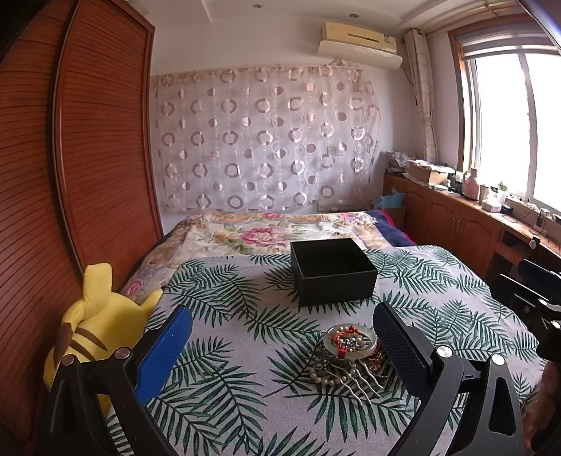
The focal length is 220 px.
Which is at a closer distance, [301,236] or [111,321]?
[111,321]

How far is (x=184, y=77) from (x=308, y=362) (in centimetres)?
243.9

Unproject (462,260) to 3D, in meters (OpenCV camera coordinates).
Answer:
(1.266, 0.203, 1.170)

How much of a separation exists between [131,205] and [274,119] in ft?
4.989

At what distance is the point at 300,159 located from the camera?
213.4 centimetres

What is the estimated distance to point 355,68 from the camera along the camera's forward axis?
70.57 inches

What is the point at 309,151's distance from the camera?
211.0cm

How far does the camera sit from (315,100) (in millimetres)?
1916

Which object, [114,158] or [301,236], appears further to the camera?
[301,236]

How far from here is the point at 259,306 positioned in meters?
0.349

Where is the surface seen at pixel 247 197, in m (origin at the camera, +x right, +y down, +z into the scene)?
(-0.328, -0.310, 2.223)

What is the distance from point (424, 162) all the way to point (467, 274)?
174.3 cm

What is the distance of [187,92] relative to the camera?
1776 mm

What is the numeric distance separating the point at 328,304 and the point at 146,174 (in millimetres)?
1255

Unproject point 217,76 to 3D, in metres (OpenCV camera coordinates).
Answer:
(-0.614, -1.478, 1.758)

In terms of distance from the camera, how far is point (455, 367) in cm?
4.7

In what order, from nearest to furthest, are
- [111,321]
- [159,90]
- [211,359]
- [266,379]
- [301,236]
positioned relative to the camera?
[266,379]
[211,359]
[111,321]
[301,236]
[159,90]

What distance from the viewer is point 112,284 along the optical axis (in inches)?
29.95

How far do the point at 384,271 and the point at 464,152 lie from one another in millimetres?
1912

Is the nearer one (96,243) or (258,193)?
(96,243)

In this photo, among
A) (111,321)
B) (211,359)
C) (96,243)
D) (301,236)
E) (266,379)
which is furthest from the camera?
(301,236)

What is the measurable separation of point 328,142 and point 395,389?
2182mm

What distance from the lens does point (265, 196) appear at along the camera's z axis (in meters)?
2.239
